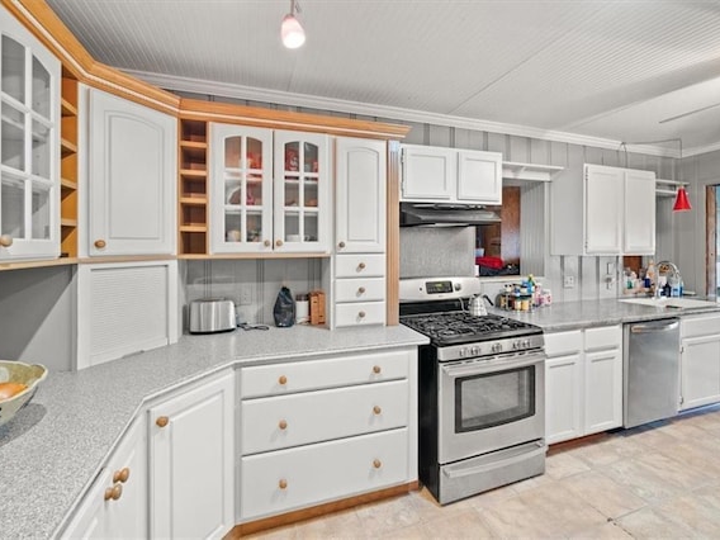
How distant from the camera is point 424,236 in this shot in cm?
294

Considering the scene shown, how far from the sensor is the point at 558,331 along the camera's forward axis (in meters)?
2.55

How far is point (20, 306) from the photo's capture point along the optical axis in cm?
154

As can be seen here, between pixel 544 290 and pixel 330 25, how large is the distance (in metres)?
2.71

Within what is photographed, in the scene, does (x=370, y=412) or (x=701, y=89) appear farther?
(x=701, y=89)

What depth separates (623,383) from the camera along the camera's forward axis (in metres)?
2.80

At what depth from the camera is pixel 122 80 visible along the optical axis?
5.53 feet

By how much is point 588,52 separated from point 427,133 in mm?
1152

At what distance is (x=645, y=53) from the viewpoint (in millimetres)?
2102

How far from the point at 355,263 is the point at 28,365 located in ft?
5.26

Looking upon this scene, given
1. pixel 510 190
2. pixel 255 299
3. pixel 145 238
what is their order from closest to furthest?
pixel 145 238
pixel 255 299
pixel 510 190

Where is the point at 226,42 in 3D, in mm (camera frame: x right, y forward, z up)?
(-691, 1955, 1176)

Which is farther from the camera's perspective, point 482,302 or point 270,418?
point 482,302

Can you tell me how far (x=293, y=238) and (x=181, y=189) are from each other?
67cm

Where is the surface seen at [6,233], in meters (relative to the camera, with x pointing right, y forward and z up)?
(-1.06, 1.13, 0.11)

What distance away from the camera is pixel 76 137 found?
157cm

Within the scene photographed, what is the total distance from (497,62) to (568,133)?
1.71 m

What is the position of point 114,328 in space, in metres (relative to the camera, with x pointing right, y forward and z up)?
(-1.13, 1.73, -0.27)

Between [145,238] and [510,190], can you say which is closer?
[145,238]

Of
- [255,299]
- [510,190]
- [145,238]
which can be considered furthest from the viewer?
[510,190]

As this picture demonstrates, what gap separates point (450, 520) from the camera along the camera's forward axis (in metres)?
1.99

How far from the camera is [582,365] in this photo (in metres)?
2.65

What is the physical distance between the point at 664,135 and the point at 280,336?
3.90 meters
